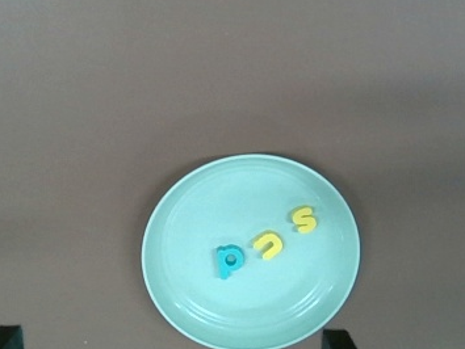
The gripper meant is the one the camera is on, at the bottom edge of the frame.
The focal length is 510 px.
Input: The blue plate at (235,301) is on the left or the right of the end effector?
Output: right
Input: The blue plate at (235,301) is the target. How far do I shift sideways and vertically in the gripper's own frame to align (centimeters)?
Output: right: 3.8 centimeters and down: 12.0 centimeters
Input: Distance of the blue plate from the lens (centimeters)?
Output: 49.4 centimeters
